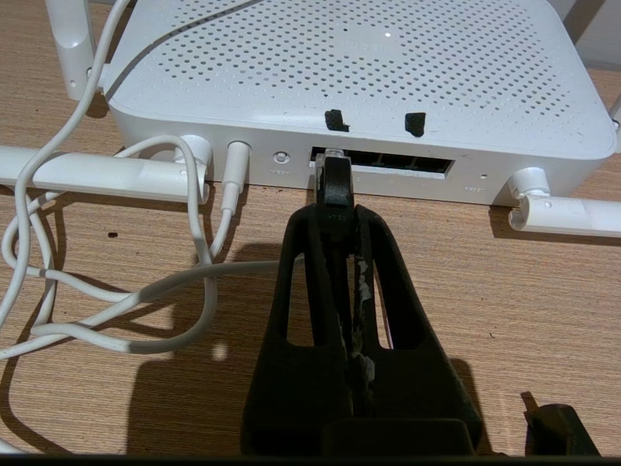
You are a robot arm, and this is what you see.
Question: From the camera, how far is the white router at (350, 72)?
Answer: About 16.8 cm

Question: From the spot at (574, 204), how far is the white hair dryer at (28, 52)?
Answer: This image doesn't seem to have a white hair dryer in it.

